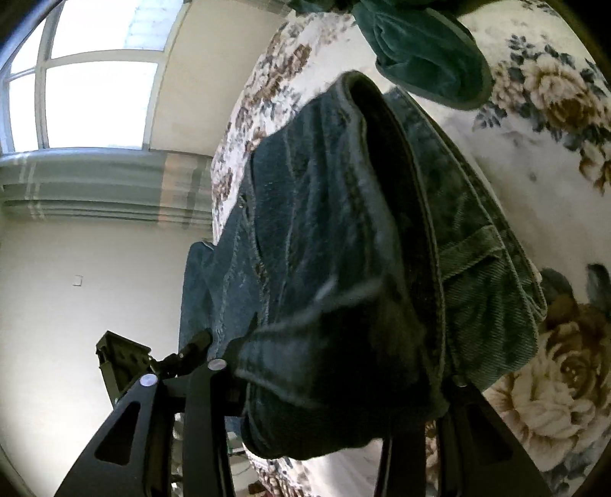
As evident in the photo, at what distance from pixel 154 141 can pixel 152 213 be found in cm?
73.5

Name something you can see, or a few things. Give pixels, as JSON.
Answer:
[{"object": "window", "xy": [88, 88]}, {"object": "jeans", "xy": [344, 249]}]

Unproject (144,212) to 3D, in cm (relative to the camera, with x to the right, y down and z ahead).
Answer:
(-153.4, -44.5, 186.7)

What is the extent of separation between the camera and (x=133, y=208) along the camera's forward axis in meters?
1.775

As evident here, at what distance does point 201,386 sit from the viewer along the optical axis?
66mm

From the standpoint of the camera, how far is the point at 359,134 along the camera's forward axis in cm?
7.2

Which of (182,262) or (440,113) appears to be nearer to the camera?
(440,113)

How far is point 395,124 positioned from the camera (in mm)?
86

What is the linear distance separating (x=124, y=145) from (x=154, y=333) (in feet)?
5.503

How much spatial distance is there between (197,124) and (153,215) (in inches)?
39.37

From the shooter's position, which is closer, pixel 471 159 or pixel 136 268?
pixel 471 159

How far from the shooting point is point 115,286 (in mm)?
1630

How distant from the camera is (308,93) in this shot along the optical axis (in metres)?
0.508

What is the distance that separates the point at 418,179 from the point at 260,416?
4.04 inches

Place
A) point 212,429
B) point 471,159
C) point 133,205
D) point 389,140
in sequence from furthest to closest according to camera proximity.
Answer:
point 133,205 → point 471,159 → point 389,140 → point 212,429

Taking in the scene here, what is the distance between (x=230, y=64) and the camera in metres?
1.124

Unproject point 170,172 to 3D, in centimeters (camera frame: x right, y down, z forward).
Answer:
(-115.2, -74.4, 171.0)

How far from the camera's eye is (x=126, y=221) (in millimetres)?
1883
